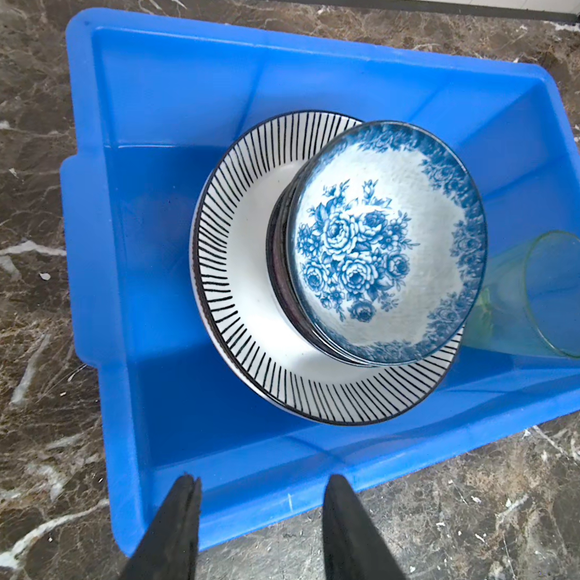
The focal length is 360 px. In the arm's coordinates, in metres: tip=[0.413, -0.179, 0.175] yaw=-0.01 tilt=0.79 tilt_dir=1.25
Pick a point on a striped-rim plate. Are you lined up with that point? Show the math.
Striped-rim plate: pixel (239, 281)
Where the gripper would land if lowered straight down: (185, 441)
Offset right in the image ≈ 0.028 m
Offset up in the image ≈ 0.095 m
Image right, in the arm's axes = (cos(yaw), sin(yaw)) = (cos(-0.01), sin(-0.01)) = (1.000, -0.010)
Image up, in the arm's axes = (-sin(yaw), cos(yaw)) = (0.010, 1.000)
Move = offset right · image right + offset up · image up = 0.028 · (1.000, -0.010) + 0.095 · (0.010, 1.000) = (0.029, 0.095) m
Goal = tip + move = (0.413, -0.179) + (0.029, 0.095) = (0.442, -0.084) m
Distance to move = √(0.029² + 0.095²) = 0.099 m
Lined up (within 0.02 m)? 0.099 ≥ 0.02, so no
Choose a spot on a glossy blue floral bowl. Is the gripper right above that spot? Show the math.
Glossy blue floral bowl: pixel (363, 249)
Where the gripper would land if lowered straight down: (185, 441)
Offset right in the image ≈ 0.100 m
Offset up in the image ≈ 0.111 m
Image right, in the arm's axes = (cos(yaw), sin(yaw)) = (cos(-0.01), sin(-0.01)) = (1.000, -0.010)
Image up, in the arm's axes = (-sin(yaw), cos(yaw)) = (0.010, 1.000)
Move = offset right · image right + offset up · image up = 0.100 · (1.000, -0.010) + 0.111 · (0.010, 1.000) = (0.101, 0.110) m
Goal = tip + move = (0.413, -0.179) + (0.101, 0.110) = (0.514, -0.069) m
Distance to move = √(0.101² + 0.110²) = 0.149 m
Lined up (within 0.02 m)? 0.149 ≥ 0.02, so no
